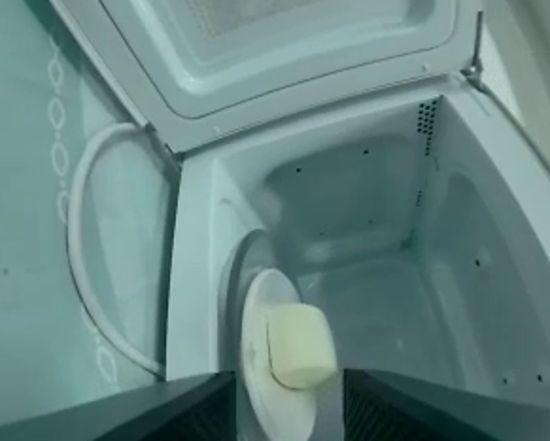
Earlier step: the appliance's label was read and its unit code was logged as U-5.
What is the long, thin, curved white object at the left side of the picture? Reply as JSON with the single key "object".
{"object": "cord"}
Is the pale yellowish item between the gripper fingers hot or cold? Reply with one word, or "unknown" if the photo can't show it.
unknown
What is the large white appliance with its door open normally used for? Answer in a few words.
Heating food
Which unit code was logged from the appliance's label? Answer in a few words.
Unit code U-5
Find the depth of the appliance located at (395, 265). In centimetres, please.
39.0 cm
